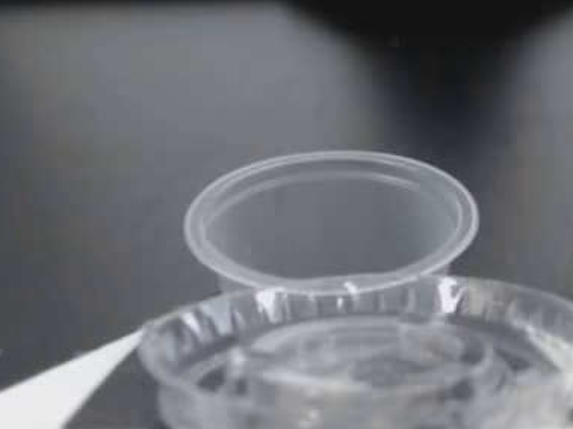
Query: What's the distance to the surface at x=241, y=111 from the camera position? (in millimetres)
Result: around 472 millimetres
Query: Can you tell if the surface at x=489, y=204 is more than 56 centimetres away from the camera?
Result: no
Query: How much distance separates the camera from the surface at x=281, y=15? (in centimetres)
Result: around 54.3 centimetres
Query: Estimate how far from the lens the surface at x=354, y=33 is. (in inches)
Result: around 20.3 inches
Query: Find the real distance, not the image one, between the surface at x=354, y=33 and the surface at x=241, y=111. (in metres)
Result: around 0.086 metres
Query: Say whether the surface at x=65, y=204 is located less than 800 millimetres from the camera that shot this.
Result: yes
